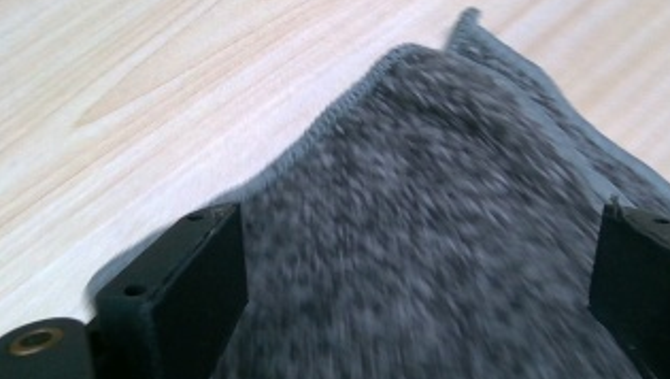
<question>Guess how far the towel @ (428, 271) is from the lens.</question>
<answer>approximately 0.113 m</answer>
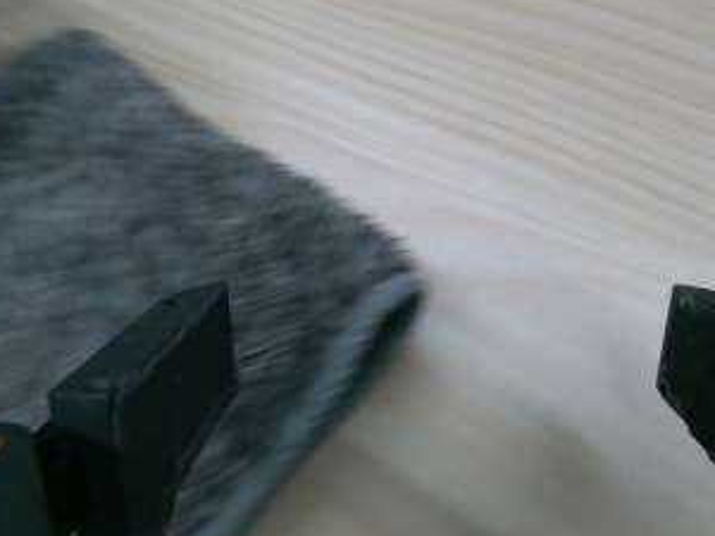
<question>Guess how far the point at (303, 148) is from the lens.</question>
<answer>approximately 0.162 m</answer>
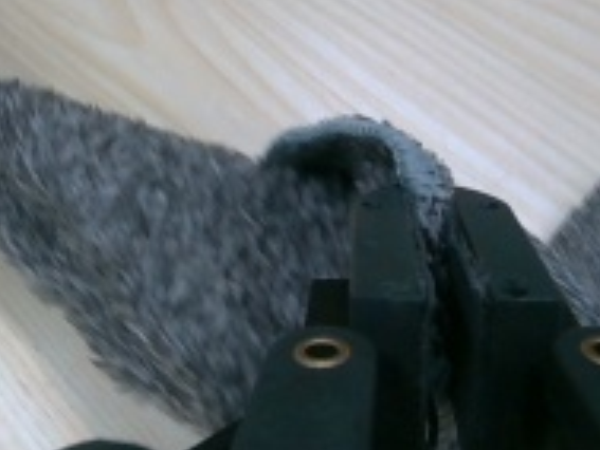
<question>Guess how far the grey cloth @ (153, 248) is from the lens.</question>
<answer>approximately 0.176 m</answer>
